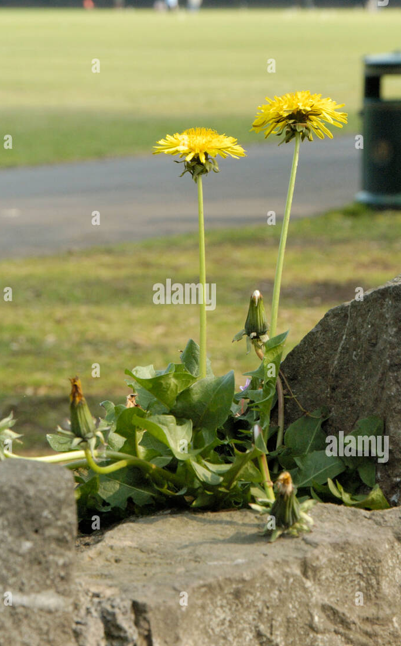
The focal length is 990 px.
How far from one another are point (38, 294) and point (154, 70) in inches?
949

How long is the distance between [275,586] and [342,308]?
828 mm

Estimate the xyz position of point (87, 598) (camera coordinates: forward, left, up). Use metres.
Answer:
(1.85, 0.21, -0.52)

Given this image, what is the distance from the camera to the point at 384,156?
11198 mm

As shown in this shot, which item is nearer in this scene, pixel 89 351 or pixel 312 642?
pixel 312 642

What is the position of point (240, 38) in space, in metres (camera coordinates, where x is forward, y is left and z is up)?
(45.90, -1.84, 13.16)

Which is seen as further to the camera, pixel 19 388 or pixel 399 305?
pixel 19 388

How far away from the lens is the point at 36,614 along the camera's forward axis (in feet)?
5.64

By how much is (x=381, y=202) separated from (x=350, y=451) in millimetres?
9364

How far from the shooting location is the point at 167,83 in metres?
26.5

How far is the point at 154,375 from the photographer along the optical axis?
247 cm

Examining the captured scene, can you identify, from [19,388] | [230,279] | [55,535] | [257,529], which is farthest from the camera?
[230,279]

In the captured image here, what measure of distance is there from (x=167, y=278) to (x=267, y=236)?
2.17 metres

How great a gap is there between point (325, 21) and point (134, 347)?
211 ft

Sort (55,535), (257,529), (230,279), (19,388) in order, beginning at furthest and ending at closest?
1. (230,279)
2. (19,388)
3. (257,529)
4. (55,535)

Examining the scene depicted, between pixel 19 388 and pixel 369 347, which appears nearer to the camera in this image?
pixel 369 347

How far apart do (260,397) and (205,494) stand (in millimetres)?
324

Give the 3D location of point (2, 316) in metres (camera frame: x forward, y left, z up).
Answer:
(7.38, 1.48, 0.05)

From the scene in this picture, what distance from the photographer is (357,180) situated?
45.5 ft

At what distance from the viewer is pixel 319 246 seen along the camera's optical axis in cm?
958

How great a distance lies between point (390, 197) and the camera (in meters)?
11.4

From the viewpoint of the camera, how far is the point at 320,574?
1.96 metres

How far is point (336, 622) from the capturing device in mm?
2000
